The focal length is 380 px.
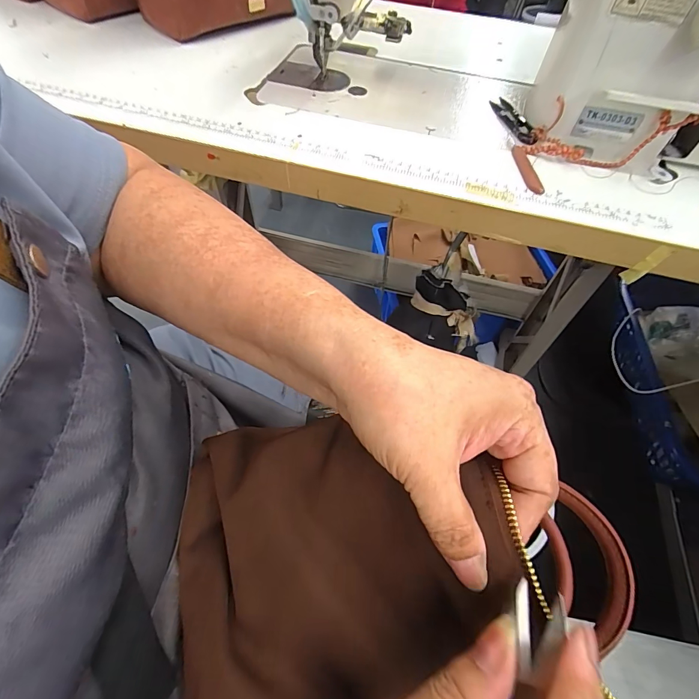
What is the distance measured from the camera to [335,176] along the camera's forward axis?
1.240 feet

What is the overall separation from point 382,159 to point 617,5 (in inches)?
8.91

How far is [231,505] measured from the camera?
22.4 centimetres

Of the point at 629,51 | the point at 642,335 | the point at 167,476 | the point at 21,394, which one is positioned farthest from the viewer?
the point at 642,335

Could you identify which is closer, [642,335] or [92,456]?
[92,456]

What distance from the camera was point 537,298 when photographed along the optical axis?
88.7cm

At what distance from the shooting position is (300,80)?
47.4cm

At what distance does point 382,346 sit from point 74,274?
0.162m

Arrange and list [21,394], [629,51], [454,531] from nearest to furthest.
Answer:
[21,394], [454,531], [629,51]

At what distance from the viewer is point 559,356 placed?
1143mm

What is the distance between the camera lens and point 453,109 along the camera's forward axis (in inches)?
18.22

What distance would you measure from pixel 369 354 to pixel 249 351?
3.35 inches

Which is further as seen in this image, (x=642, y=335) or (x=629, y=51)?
(x=642, y=335)

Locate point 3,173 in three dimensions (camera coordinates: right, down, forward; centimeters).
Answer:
(-15.1, -7.7, 16.5)

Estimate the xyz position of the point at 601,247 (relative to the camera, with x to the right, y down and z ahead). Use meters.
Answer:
(0.242, -0.098, 0.363)

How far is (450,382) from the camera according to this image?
0.159m

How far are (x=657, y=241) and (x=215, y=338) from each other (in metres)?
0.389

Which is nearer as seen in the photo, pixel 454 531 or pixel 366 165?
pixel 454 531

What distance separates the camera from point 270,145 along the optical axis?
395 millimetres

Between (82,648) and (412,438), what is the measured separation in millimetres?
160

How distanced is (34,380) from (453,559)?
0.589 ft

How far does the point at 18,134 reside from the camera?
182mm

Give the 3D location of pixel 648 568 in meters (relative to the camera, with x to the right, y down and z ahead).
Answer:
(0.682, 0.500, 0.861)
